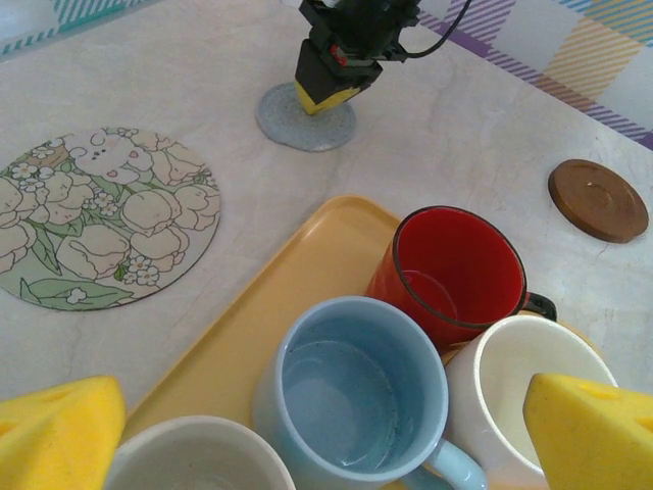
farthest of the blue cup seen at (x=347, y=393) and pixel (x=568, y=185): pixel (x=568, y=185)
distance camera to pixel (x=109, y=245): 305 mm
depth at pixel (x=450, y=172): 427 mm
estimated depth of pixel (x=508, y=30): 599 mm
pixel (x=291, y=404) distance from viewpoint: 262 mm
